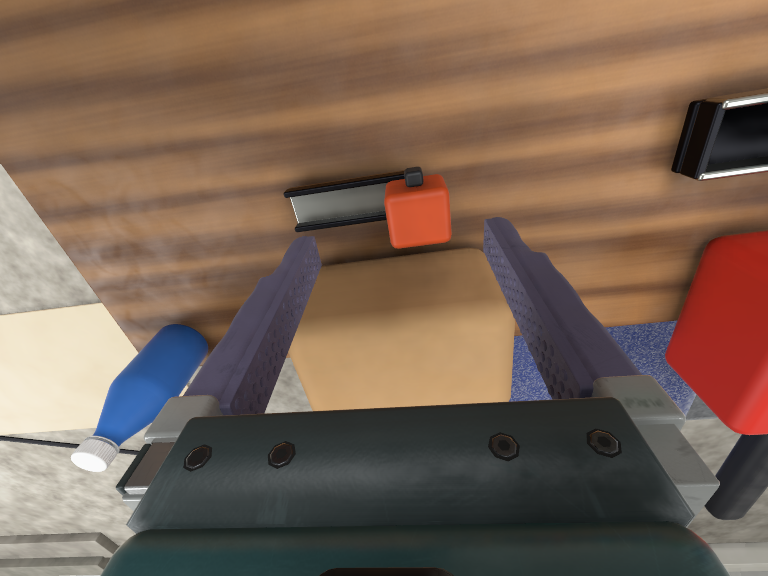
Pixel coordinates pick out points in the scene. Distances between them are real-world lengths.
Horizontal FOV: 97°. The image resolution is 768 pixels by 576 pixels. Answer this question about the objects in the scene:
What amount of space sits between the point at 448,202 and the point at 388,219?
0.156ft

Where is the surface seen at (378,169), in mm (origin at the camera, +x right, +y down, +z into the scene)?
(-5, -115, 331)

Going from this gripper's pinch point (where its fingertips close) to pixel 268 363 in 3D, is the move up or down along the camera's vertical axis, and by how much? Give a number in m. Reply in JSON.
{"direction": "down", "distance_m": 0.045}

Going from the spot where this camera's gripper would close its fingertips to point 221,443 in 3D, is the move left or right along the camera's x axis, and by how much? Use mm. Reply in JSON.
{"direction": "left", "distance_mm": 37}

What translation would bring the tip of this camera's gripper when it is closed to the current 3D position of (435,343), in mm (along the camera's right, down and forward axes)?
(35, 67, 110)

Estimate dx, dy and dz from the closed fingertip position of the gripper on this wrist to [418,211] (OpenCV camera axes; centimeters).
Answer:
(1.9, -3.7, 9.3)

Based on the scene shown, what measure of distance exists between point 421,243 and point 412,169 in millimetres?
58

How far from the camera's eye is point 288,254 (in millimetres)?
150

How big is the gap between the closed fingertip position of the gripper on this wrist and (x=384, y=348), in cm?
13.6

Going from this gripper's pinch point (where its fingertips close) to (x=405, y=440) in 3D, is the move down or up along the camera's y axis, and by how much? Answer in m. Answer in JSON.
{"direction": "down", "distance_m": 0.048}

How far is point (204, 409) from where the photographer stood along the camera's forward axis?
78 mm

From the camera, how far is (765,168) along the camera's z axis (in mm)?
288

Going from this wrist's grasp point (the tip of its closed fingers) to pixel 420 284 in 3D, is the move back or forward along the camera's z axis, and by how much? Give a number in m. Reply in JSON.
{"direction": "forward", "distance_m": 0.142}

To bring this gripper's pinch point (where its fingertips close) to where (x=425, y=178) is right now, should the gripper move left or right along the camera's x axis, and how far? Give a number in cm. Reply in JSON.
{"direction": "right", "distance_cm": 2.7}

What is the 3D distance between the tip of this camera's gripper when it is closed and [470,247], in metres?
0.224

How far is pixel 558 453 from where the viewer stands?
5.2 cm

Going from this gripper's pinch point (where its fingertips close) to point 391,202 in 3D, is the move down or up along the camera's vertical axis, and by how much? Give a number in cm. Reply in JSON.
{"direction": "up", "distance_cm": 4.3}

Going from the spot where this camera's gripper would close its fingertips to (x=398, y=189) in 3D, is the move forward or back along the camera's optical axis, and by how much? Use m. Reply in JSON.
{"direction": "forward", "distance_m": 0.099}

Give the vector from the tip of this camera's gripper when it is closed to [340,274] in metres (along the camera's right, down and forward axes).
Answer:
(-0.052, 0.008, 0.183)

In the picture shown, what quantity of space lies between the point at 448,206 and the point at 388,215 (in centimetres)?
4.6
